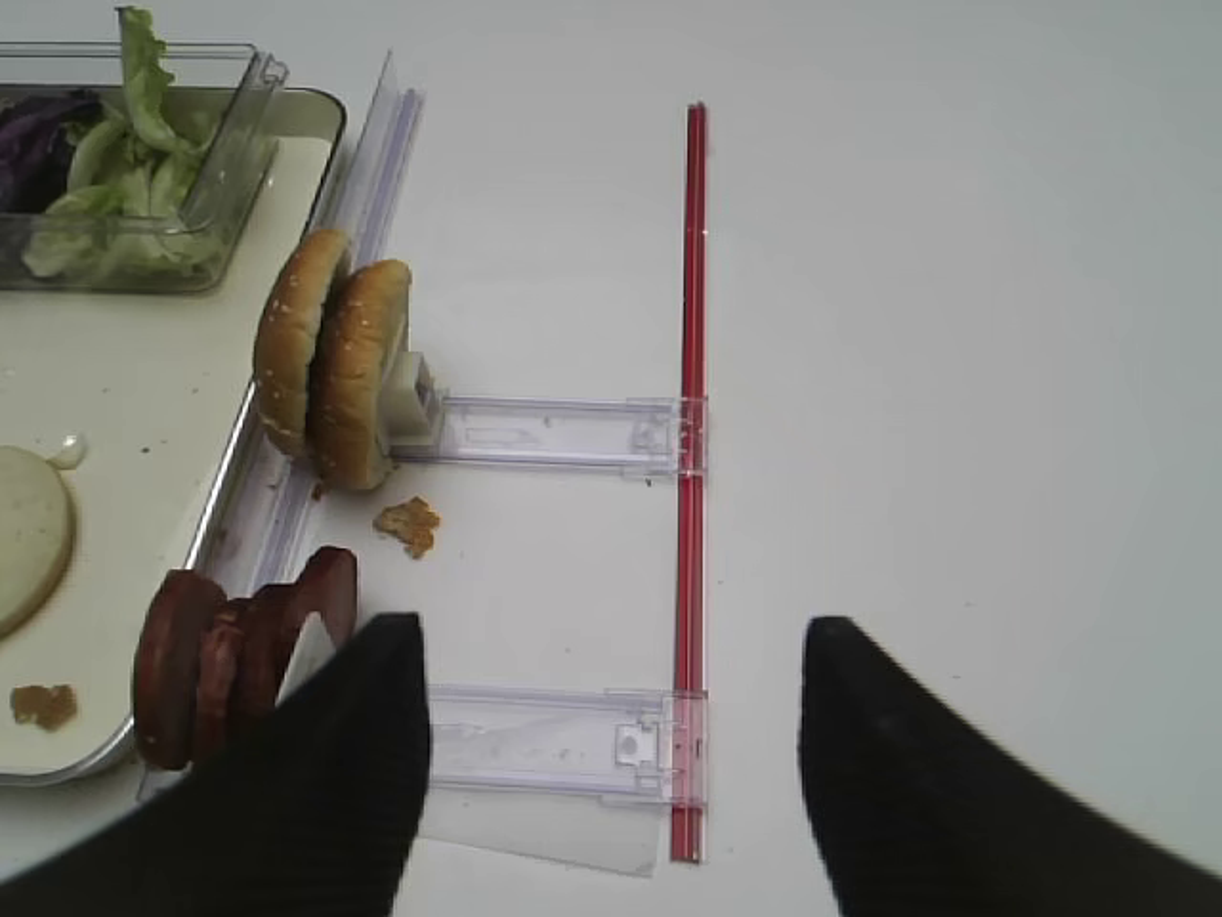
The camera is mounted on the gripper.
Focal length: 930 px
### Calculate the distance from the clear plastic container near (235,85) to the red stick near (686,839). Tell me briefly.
0.412 metres or so.

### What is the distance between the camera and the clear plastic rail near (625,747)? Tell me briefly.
Maybe 0.325 metres.

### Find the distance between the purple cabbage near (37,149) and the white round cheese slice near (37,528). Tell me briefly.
Just about 0.210 metres.

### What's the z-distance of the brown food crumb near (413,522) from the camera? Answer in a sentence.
The brown food crumb near (413,522) sits about 0.377 metres away.

